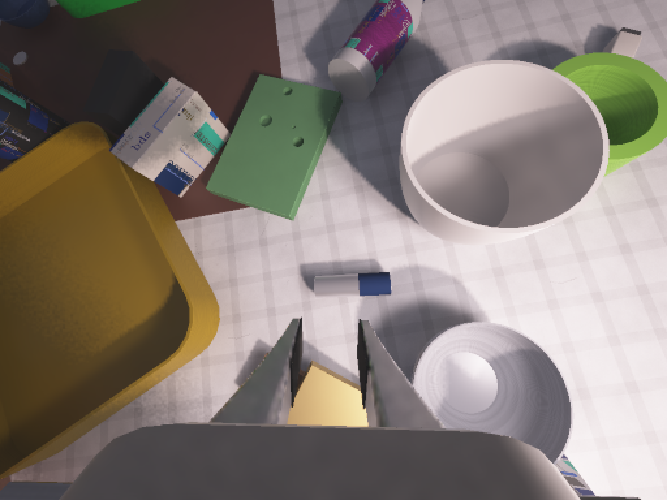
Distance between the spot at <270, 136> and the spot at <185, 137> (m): 0.083
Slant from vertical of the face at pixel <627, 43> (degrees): 90
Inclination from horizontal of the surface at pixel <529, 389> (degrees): 53
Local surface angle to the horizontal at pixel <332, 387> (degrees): 13
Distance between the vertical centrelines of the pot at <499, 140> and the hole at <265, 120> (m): 0.218
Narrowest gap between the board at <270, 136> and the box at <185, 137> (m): 0.011
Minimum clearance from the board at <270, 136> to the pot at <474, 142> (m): 0.094
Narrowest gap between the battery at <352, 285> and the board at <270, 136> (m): 0.065
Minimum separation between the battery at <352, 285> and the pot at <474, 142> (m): 0.050
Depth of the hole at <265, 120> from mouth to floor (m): 0.005
